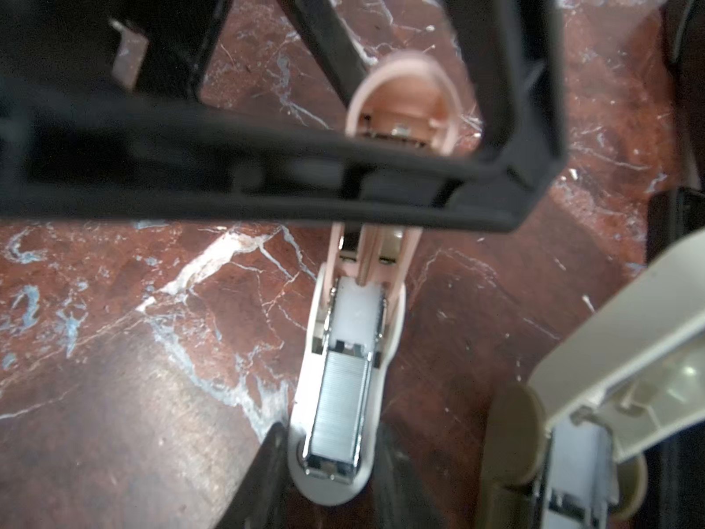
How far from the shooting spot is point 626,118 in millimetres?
156

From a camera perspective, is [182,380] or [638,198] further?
[638,198]

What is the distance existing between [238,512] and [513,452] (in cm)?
7.6

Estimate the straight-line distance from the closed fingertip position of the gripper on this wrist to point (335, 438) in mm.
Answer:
15

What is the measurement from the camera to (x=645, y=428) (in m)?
0.080

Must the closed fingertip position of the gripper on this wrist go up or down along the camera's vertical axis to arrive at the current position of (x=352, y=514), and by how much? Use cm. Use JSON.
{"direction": "down", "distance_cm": 2.2}

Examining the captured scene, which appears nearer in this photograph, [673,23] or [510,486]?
[510,486]

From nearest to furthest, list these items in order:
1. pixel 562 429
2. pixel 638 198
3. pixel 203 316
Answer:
pixel 562 429, pixel 203 316, pixel 638 198

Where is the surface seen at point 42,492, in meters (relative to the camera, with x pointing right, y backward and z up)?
(-0.099, -0.085, -0.068)

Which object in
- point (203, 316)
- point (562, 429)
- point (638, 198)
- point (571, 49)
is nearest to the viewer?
point (562, 429)

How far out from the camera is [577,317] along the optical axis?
0.121 meters

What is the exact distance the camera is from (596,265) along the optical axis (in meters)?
0.129

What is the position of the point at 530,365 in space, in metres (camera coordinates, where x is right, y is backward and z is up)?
(0.063, -0.113, -0.034)

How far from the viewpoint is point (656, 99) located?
16.1cm

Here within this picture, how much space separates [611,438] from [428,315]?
2.22 inches

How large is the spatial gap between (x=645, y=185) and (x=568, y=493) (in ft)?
0.423

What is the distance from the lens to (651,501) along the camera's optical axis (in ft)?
0.326

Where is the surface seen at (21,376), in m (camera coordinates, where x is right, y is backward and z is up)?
(-0.117, -0.095, -0.037)

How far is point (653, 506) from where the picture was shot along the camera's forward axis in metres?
0.099

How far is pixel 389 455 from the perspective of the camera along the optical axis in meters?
0.077

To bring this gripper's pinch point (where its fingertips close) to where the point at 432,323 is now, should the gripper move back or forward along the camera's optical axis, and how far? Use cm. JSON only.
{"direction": "forward", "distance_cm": 2.1}

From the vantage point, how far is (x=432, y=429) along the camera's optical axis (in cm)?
10.3

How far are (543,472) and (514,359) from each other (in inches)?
1.41

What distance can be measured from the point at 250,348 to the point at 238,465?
1.36 inches

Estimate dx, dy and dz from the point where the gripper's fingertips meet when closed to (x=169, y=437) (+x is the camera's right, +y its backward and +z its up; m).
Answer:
(-0.051, 0.000, -0.003)

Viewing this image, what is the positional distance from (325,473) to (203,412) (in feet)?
0.155
